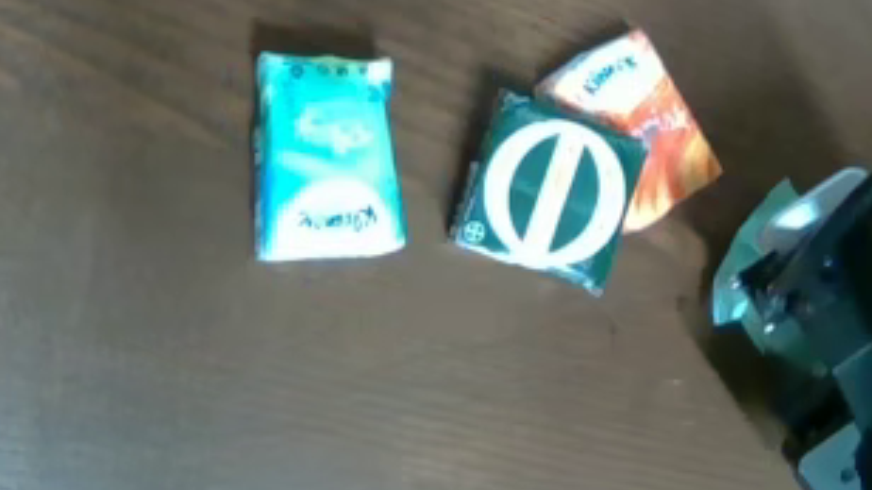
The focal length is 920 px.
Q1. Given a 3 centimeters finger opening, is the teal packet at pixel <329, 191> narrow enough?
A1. No.

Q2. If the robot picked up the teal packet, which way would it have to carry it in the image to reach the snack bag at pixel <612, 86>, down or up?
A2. Up.

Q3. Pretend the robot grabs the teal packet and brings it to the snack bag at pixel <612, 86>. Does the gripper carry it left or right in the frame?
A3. Right.

